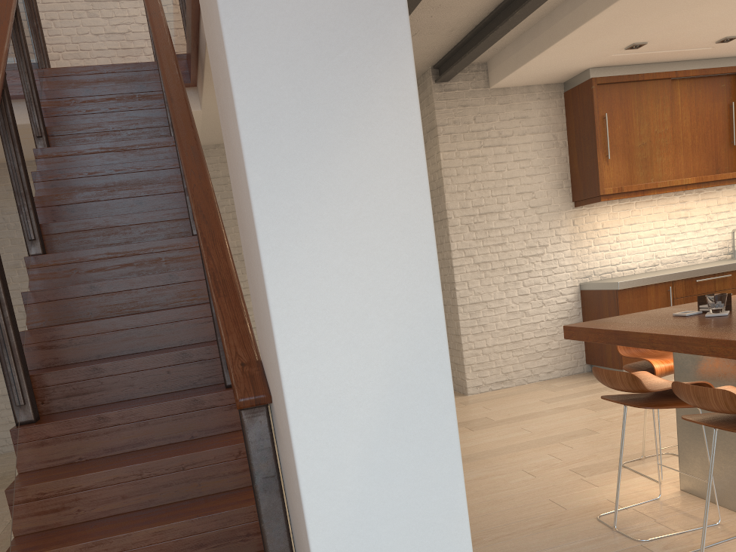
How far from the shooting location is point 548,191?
6.61 meters

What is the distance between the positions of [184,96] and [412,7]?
1.70 meters

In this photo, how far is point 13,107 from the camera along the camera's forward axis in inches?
158

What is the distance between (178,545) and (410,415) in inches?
48.1

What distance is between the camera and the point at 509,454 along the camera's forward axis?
4.31 metres

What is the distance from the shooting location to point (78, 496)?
2475 mm

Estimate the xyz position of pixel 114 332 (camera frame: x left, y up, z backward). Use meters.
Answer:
(1.25, -0.28, -3.24)

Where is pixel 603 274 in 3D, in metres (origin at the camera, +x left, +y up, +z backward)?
(-2.39, 0.00, -6.76)

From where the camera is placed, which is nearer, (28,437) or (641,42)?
(28,437)

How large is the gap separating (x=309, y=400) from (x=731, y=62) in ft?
21.6

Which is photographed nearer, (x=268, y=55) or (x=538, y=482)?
(x=268, y=55)

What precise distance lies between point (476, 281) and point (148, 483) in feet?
14.4

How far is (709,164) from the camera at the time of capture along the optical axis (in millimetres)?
6641

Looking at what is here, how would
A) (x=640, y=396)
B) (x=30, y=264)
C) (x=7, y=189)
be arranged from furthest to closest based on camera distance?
(x=30, y=264) > (x=7, y=189) > (x=640, y=396)

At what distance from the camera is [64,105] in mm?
5326

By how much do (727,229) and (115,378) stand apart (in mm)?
6548

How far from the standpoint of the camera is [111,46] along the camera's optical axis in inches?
279

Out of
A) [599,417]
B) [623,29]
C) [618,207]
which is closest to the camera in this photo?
[599,417]

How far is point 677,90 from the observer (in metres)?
6.55

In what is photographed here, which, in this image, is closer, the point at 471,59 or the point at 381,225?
the point at 381,225

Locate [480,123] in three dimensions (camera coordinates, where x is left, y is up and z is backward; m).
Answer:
(-1.04, 1.38, -6.44)

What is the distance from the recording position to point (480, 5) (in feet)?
16.5

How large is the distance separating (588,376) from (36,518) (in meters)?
5.34
